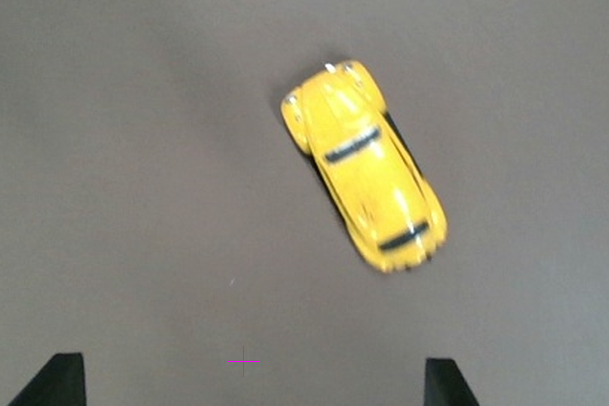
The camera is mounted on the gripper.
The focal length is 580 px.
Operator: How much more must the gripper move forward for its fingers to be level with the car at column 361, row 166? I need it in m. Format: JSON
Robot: {"estimate_m": 0.106}
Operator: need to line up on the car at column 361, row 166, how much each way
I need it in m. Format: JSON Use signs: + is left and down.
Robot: {"left_m": -0.041, "down_m": -0.044}
